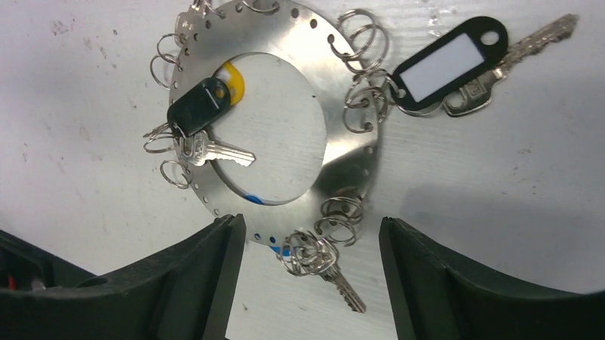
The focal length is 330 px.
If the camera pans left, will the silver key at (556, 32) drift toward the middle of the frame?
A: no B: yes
A

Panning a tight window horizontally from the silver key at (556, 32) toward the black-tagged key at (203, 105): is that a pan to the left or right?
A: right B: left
B

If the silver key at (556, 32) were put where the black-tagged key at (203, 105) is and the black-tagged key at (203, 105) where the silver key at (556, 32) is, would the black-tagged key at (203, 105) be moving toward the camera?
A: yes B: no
A

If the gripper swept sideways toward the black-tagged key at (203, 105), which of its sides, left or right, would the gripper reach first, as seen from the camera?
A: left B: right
B

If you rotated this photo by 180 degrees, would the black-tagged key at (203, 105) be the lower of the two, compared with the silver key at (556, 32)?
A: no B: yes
A

